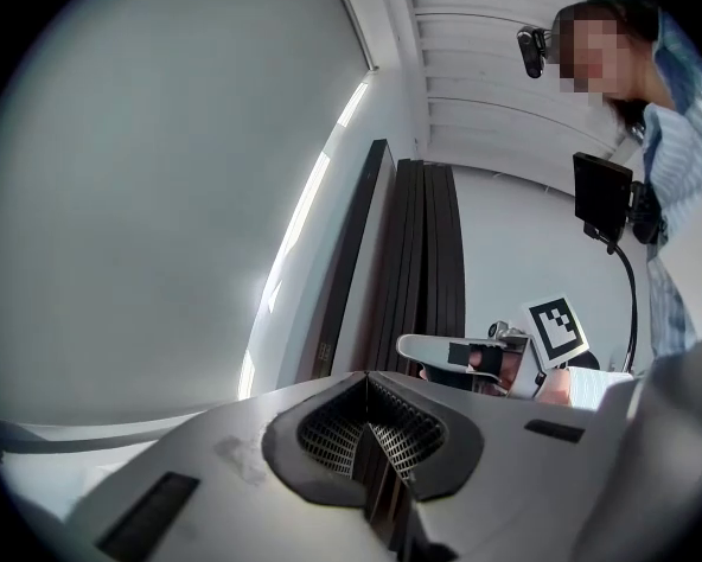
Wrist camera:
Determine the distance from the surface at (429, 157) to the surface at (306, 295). 2.1 m.
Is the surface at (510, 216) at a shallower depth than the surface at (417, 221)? No.
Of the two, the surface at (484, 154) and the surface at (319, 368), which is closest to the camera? The surface at (319, 368).
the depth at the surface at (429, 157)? 1.7 m.
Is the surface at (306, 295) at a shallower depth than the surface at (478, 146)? Yes.
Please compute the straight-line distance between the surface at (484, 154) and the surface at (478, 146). 0.1 m.
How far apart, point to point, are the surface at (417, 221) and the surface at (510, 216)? 1.5 m.
